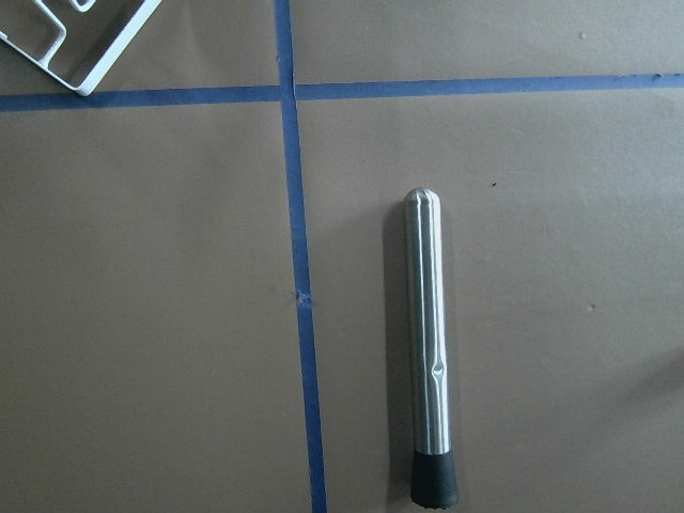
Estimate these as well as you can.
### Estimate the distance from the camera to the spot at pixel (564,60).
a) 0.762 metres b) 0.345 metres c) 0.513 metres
b) 0.345 metres

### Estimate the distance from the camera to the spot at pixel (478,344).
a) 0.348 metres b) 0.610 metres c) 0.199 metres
a) 0.348 metres

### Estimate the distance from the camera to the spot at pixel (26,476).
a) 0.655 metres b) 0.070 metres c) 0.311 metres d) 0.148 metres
c) 0.311 metres

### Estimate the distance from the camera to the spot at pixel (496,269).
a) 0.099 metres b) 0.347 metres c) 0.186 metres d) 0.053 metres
b) 0.347 metres

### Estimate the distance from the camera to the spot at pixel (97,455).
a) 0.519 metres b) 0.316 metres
b) 0.316 metres

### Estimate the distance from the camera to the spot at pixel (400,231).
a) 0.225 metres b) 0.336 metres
b) 0.336 metres

